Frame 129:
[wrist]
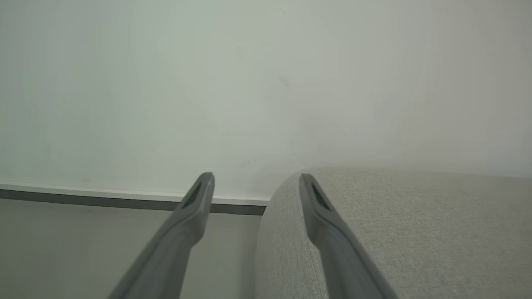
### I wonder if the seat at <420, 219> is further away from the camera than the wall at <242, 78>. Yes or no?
no

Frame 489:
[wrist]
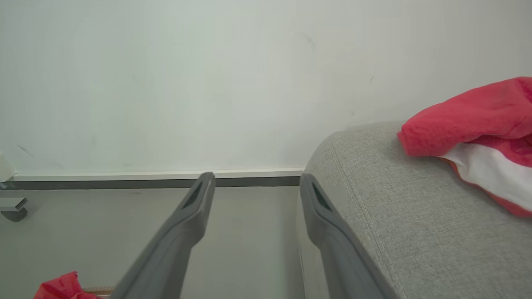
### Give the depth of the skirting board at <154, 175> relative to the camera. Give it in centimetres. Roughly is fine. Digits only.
69

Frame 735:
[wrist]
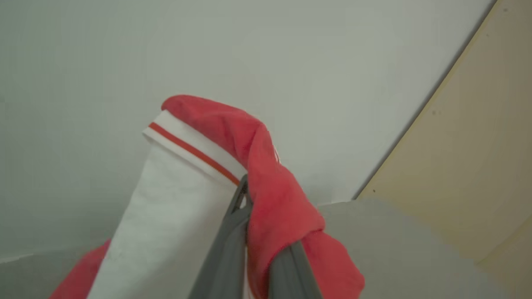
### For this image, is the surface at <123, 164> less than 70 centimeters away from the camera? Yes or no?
yes

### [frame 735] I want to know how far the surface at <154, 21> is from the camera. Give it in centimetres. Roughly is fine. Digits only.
34

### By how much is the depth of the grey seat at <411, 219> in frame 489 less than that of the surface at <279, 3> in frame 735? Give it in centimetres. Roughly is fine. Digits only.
23

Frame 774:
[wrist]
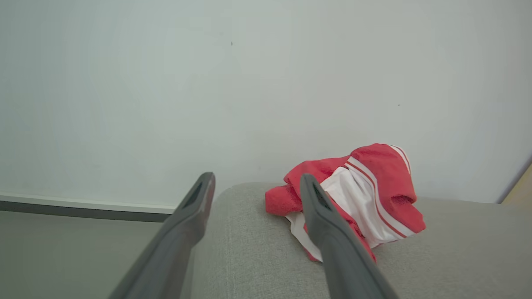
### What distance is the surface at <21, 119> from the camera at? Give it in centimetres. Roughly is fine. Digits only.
52

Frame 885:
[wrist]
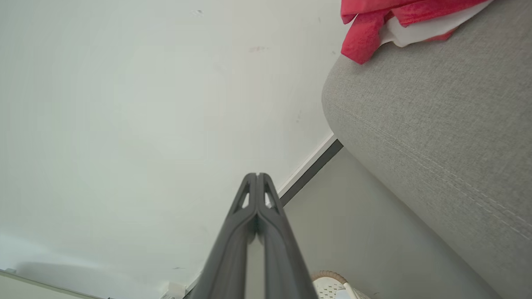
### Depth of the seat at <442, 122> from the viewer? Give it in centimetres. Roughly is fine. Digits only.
19

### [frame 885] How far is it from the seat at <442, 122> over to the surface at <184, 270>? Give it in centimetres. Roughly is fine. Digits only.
104

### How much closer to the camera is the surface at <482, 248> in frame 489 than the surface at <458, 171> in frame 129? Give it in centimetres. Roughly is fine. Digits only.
51

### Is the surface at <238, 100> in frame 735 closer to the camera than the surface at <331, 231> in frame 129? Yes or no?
no

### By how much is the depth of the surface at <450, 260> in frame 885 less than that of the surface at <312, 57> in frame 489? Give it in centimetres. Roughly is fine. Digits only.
13

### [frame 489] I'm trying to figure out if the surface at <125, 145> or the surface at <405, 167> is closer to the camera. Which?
surface at <405, 167>

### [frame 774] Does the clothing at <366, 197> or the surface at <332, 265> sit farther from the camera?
clothing at <366, 197>

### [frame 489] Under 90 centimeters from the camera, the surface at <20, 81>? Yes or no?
yes

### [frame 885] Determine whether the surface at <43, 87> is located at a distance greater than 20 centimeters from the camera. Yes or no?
yes

